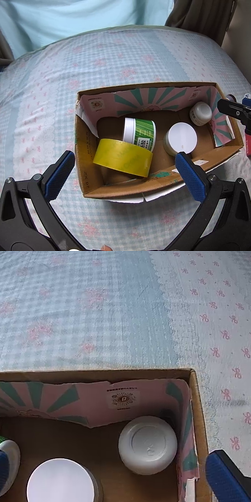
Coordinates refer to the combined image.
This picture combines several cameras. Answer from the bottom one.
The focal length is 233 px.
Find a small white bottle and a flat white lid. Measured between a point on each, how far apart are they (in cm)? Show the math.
Small white bottle: pixel (147, 445), depth ≈ 20.4 cm
Flat white lid: pixel (62, 492), depth ≈ 19.8 cm
Gap in the image plane ≈ 9.1 cm
Depth gap = 20.4 − 19.8 = 0.6 cm
Straight-line distance = √(gap in the image plane² + depth gap²) = √(9.1² + 0.6²) = 9.1 cm
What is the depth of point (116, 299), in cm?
35.4
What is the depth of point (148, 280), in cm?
36.4
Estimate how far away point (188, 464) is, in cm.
17.2
